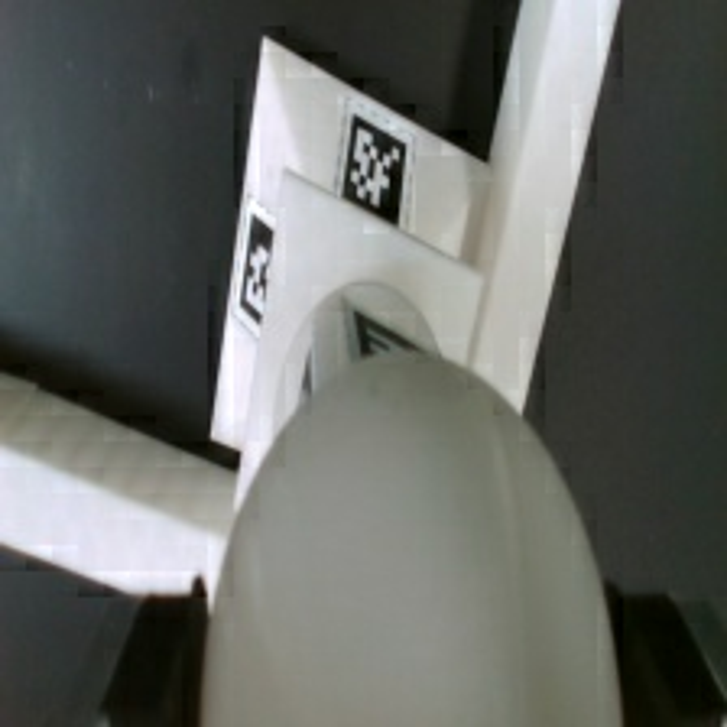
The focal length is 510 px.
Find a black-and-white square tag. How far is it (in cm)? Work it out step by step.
Position in the image: (374, 176)
Endpoints: (342, 159), (406, 167)
Size in the image = √((406 − 342)² + (167 − 159)²) = 64 px
Real size ≈ 2.2 cm
Distance from the camera = focal length × real size ÷ size in the image = 510 × 2.2 ÷ 64 = 17.5 cm
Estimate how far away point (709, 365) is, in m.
0.218
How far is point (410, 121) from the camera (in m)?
0.190
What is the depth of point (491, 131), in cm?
19.3
